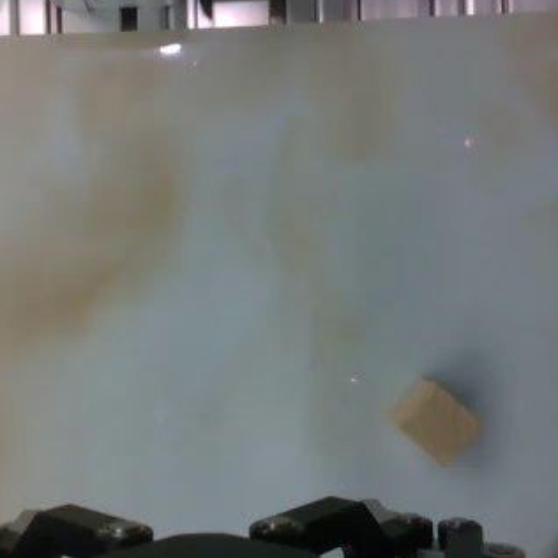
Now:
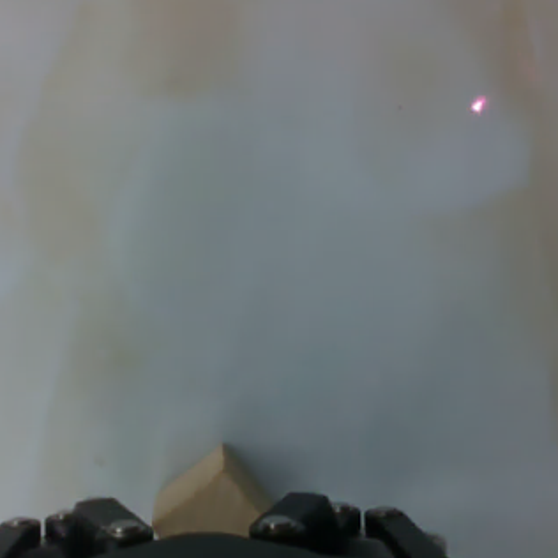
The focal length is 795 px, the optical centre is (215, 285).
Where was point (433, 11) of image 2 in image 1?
[505, 91]
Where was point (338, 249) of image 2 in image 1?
[474, 245]
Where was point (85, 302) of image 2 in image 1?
[321, 304]
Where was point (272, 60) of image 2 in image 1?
[413, 136]
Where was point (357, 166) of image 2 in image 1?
[476, 191]
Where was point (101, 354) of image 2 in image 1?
[336, 335]
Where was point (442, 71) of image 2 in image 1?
[517, 126]
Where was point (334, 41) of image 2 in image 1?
[449, 118]
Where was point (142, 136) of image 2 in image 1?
[340, 195]
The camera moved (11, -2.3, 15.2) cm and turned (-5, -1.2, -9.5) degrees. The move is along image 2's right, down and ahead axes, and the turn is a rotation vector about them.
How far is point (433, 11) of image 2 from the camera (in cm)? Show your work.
In image 1: (505, 91)
Lens distortion: small
Without the rotation = (505, 91) rotated by (5, 1.2, 9.5) degrees = (566, 68)
Disparity in x = 566 - 433 = 133 px
Pixels from centre = 566 - 215 = 351 px
Depth = (focal length · move right - pixels from centre · move ahead) / disparity = (795 · 11 - 351 · 15.2) / 133 = (8745 - 5335.2) / 133 = 3409.8 / 133 = 25.6 cm
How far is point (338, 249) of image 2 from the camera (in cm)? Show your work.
In image 1: (474, 245)
Lens distortion: small
Without the rotation = (474, 245) rotated by (5, 1.2, 9.5) degrees = (503, 220)
Disparity in x = 503 - 338 = 165 px
Pixels from centre = 503 - 215 = 288 px
Depth = (focal length · move right - pixels from centre · move ahead) / disparity = (795 · 11 - 288 · 15.2) / 165 = (8745 - 4377.6) / 165 = 4367.4 / 165 = 26.5 cm
